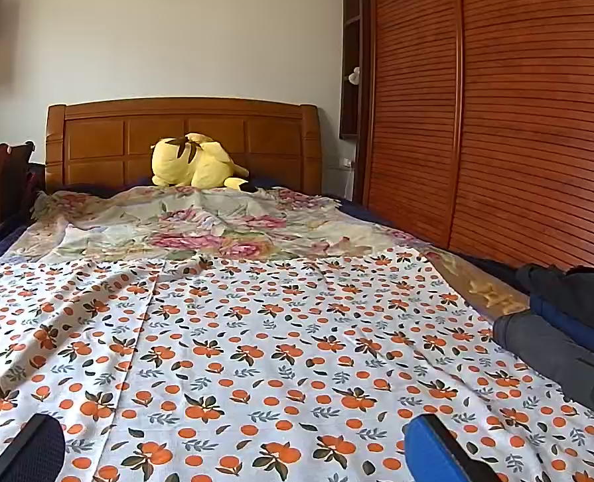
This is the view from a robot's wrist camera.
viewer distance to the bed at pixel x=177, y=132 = 1.84 metres.
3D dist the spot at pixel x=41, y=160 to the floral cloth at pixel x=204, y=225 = 0.94 metres.
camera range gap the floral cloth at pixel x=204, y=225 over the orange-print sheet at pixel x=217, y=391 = 0.88 metres.
